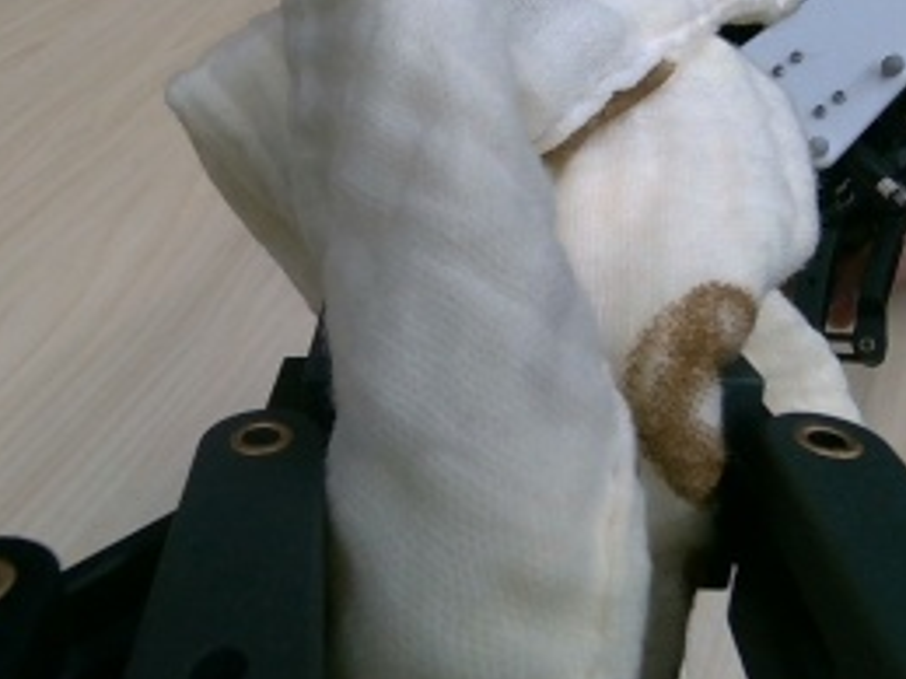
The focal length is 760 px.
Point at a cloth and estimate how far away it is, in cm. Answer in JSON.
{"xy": [498, 148], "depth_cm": 6.5}
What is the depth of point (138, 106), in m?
0.378
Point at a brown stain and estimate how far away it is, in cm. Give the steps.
Position in the image: (694, 334)
Edge pixels: (661, 474), (702, 286)
Size in pixels = √((702 - 661)² + (474 - 286)²) = 192 px
Real size ≈ 2.0 cm
Distance from the camera = focal length × real size / size in pixels = 760 × 2.0 / 192 = 7.9 cm
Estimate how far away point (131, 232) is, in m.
0.330
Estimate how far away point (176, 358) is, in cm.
29.6
